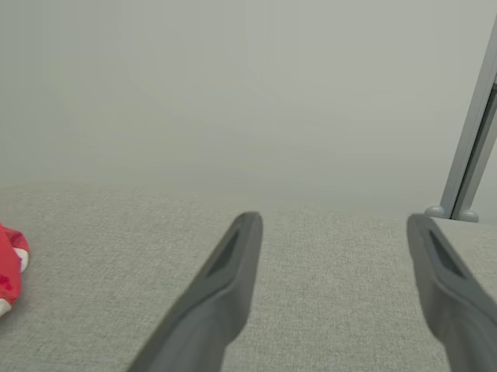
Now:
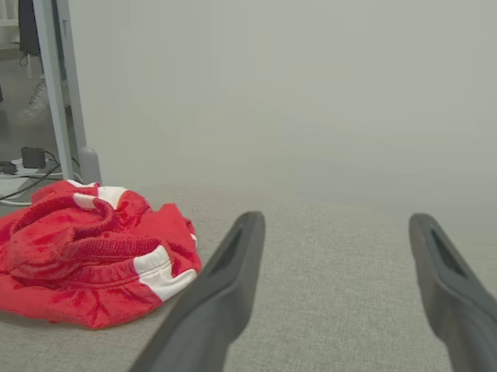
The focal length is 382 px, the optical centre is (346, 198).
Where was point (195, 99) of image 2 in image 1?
[64, 81]
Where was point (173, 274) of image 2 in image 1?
out of view
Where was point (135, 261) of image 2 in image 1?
out of view
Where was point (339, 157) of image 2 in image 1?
[240, 141]
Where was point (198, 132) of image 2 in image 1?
[73, 120]
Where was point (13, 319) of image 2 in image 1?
out of view
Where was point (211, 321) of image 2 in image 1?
on the gripper
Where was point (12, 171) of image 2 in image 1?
out of view
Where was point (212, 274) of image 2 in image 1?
on the gripper
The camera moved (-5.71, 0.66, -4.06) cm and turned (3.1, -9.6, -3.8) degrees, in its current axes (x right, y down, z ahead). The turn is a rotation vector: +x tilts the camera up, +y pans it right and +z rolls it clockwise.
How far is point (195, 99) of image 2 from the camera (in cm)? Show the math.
In image 1: (64, 81)
Lens distortion: too large to triangulate
Depth ≈ 78.9 cm
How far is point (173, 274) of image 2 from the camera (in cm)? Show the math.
In image 1: out of view, so can't triangulate
Depth ≈ 29.6 cm
